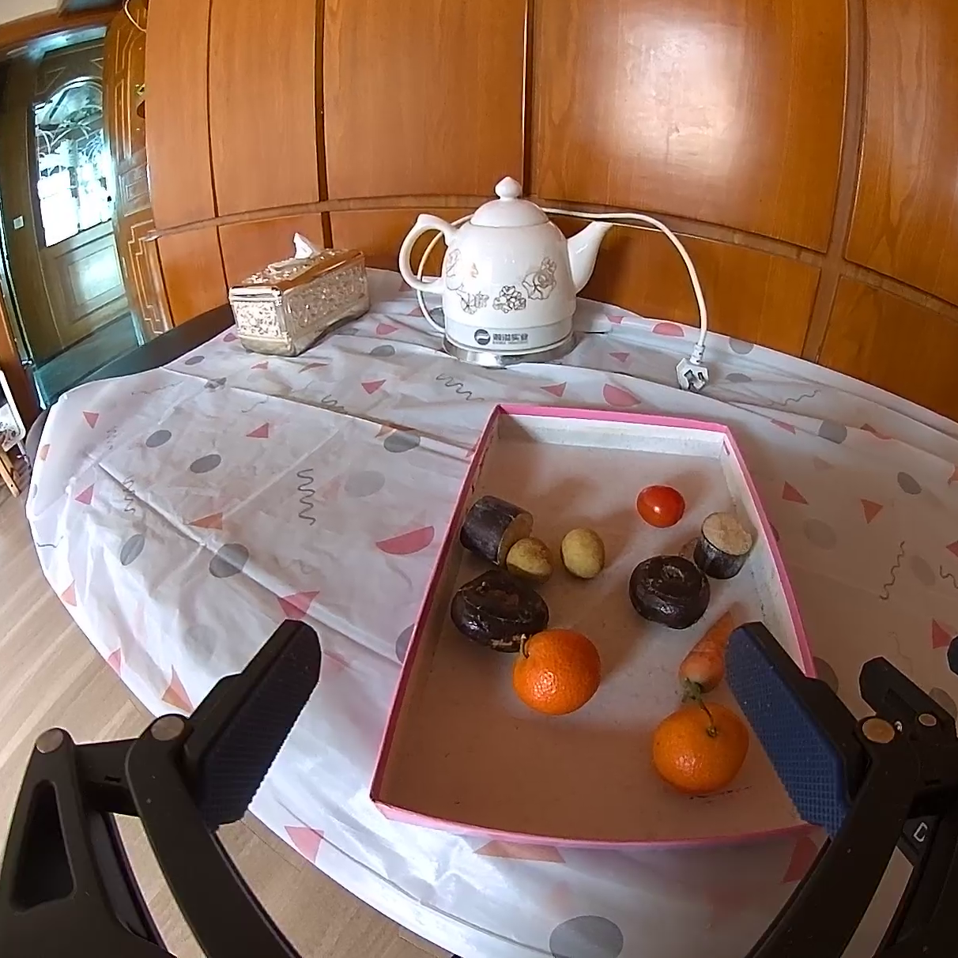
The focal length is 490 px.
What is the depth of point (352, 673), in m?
0.223
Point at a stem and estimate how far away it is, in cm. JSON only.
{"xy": [710, 729], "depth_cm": 16.6}
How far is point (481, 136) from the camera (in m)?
0.526
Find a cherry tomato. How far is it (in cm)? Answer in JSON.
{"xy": [661, 504], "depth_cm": 29.9}
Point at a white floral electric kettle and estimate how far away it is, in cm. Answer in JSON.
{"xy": [508, 279], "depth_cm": 45.6}
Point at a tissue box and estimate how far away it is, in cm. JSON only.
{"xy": [299, 311], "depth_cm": 53.6}
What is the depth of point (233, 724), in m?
0.067
